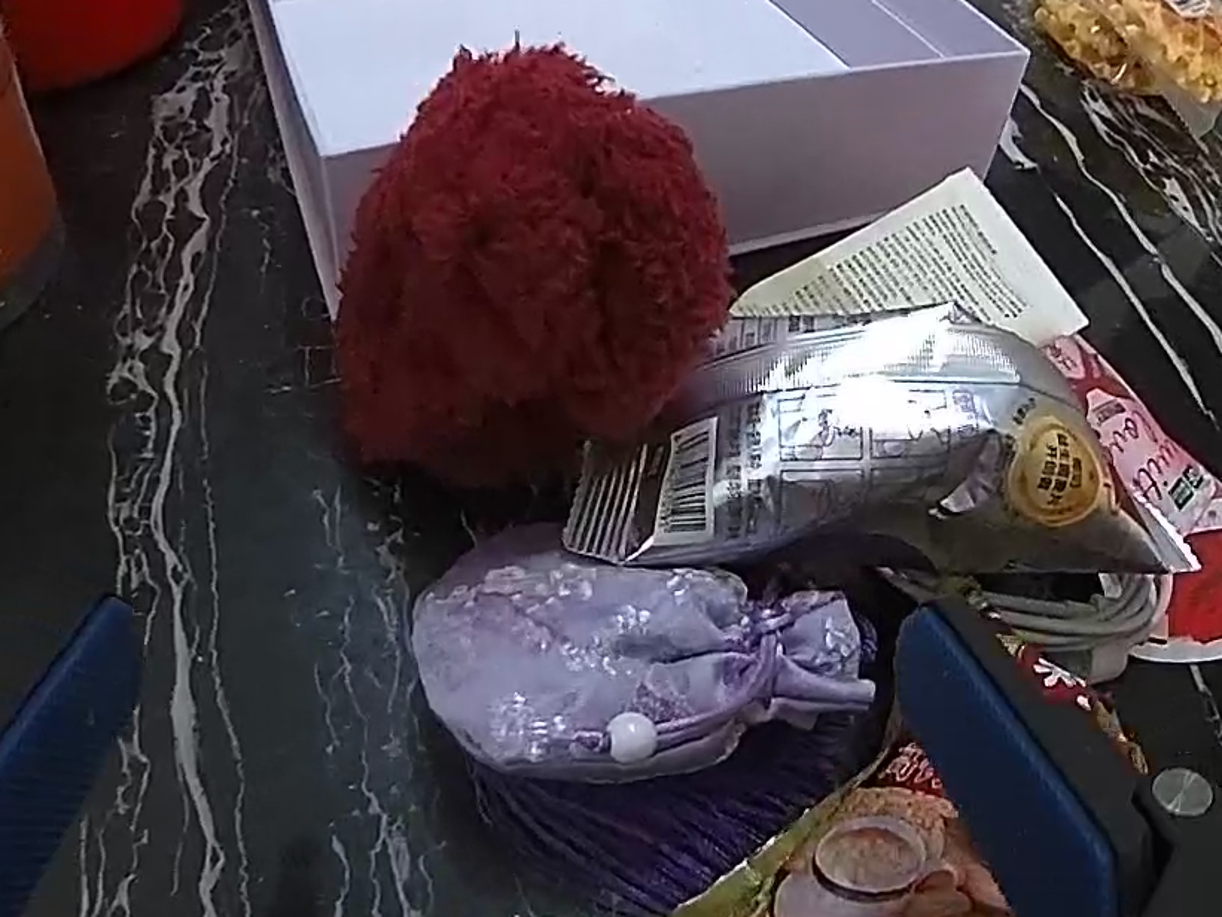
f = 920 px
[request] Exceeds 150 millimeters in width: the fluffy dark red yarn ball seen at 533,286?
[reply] No.
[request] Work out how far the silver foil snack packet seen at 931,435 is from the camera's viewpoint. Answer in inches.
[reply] 5.8 inches.
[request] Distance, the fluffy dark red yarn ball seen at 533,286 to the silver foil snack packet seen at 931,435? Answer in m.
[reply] 0.076 meters.
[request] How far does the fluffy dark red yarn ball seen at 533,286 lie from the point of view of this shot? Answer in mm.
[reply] 133 millimeters.
